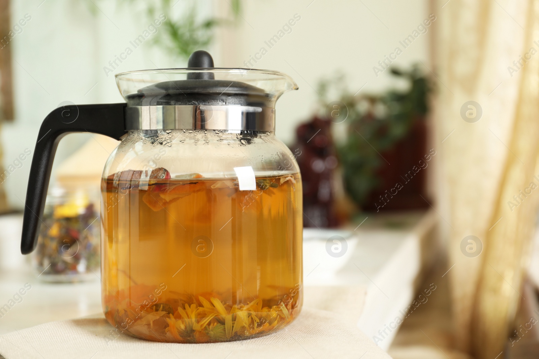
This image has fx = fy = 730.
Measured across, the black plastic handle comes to six centimetres.
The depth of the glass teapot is forty-six centimetres.
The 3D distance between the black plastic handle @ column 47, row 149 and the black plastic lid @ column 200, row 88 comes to thirteen centimetres.
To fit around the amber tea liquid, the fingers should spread thirteen centimetres.
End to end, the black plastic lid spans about nine centimetres.
